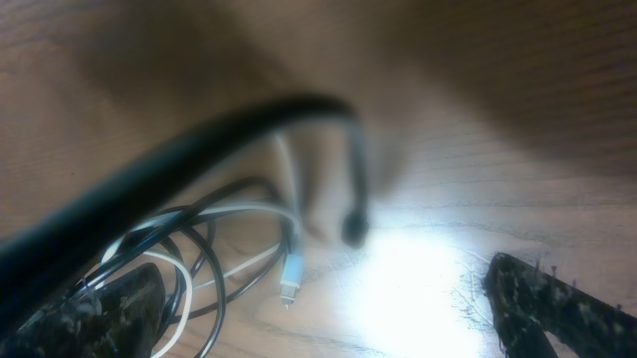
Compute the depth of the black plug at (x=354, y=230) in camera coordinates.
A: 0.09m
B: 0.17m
B
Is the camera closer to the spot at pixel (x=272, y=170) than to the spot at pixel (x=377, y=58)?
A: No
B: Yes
A
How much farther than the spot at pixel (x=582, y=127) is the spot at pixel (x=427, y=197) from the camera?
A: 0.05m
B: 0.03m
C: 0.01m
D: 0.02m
B
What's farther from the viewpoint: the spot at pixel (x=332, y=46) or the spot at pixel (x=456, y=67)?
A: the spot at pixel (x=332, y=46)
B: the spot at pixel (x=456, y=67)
A
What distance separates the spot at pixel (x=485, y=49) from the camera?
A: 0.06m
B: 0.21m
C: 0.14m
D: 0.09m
C
